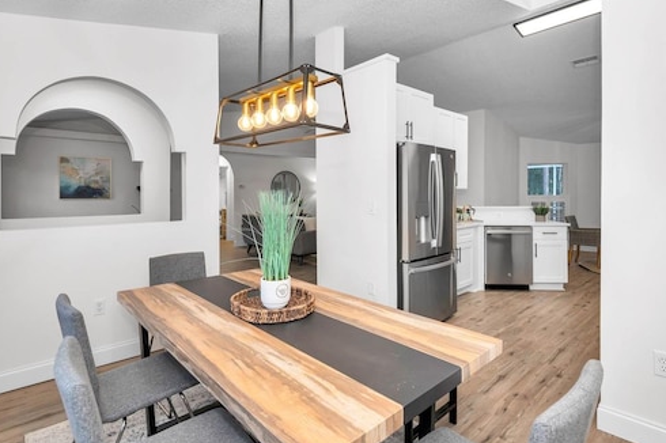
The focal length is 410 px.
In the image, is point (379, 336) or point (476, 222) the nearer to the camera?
point (379, 336)

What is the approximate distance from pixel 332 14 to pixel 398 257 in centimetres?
209

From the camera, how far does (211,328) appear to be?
169 centimetres

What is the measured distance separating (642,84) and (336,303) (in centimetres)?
191

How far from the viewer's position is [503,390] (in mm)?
2604

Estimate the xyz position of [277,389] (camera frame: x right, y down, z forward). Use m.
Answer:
(-0.15, 0.48, 1.15)

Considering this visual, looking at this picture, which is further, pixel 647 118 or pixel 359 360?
pixel 647 118

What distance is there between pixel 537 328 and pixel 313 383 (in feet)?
11.0

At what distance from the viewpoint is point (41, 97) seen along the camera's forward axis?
3284 mm

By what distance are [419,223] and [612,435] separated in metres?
2.06

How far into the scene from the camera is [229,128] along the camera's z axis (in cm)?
705

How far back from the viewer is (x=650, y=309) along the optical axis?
78.8 inches

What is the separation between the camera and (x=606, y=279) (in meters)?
2.17

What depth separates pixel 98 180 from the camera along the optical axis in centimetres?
507

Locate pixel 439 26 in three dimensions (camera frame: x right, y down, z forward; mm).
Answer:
(925, -1677, 3476)

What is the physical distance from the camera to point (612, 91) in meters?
2.12

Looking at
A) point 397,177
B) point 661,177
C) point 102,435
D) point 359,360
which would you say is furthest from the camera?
point 397,177

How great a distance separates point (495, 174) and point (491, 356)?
21.0 ft

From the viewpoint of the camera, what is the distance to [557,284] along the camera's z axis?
531cm

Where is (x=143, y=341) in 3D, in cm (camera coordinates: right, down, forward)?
(-107, 68, 234)

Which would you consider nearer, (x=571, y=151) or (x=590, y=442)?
(x=590, y=442)

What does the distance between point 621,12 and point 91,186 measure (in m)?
5.34

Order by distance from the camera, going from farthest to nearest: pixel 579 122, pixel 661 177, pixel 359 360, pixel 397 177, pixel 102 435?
pixel 579 122, pixel 397 177, pixel 661 177, pixel 359 360, pixel 102 435
